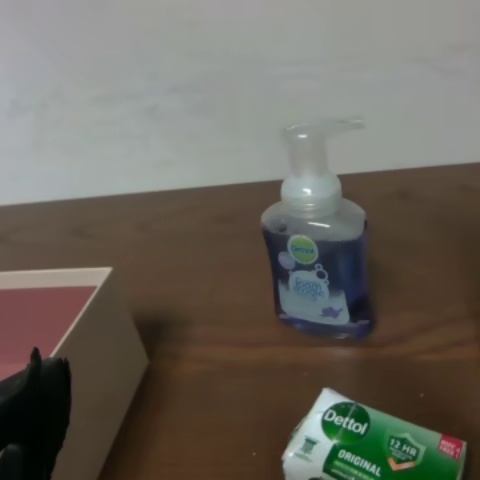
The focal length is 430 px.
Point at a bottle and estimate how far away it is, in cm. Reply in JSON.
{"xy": [315, 222], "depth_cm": 29.0}
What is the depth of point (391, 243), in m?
0.448
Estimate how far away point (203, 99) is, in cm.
56.7
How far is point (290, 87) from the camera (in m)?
0.551
